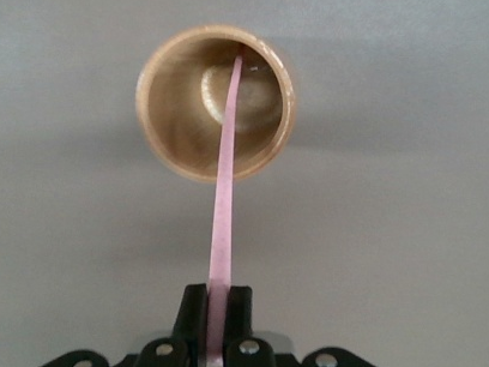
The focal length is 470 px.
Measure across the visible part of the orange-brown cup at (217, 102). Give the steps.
True span ≈ 8.4 cm
Endpoints: (143, 127), (290, 78)
Span in pixels = sqrt((290 - 143)^2 + (127 - 78)^2) = 155 px
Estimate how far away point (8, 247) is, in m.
0.411
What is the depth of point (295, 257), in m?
0.378
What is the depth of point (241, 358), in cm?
11.3
